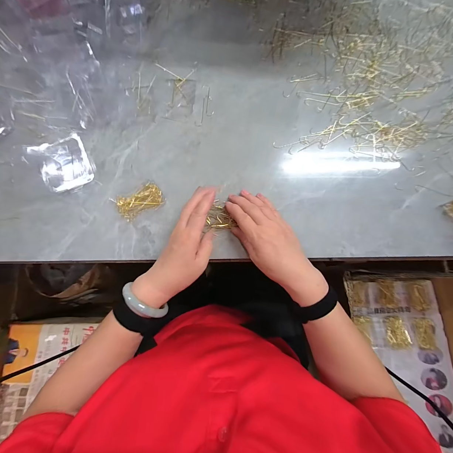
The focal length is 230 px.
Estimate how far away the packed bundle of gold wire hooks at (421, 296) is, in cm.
57.8
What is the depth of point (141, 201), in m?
0.36
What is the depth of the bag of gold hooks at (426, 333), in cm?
55.6
